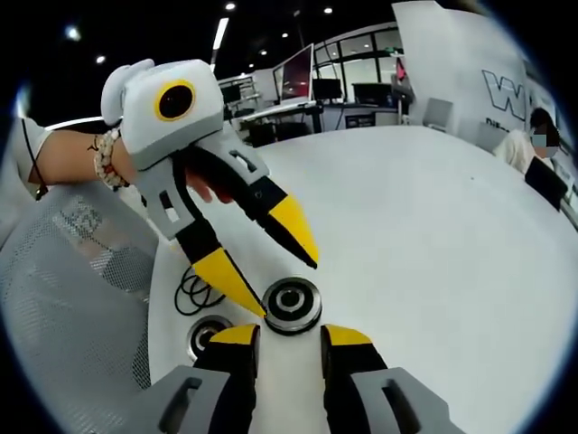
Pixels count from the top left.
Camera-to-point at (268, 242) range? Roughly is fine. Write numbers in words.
twenty centimetres
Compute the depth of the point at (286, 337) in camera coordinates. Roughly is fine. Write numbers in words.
twelve centimetres
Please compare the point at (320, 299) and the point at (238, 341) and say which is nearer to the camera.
the point at (238, 341)
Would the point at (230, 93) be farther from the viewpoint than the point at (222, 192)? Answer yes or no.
yes
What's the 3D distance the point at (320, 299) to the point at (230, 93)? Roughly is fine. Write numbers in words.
three hundred forty-three centimetres
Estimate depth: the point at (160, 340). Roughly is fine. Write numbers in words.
twelve centimetres
